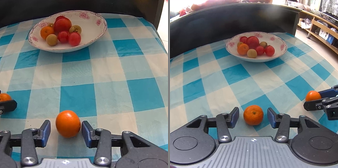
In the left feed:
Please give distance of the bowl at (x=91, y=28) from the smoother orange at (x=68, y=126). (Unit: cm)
24
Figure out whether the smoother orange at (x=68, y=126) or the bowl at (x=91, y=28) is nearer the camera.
smoother orange
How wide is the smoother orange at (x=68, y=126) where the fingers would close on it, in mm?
28
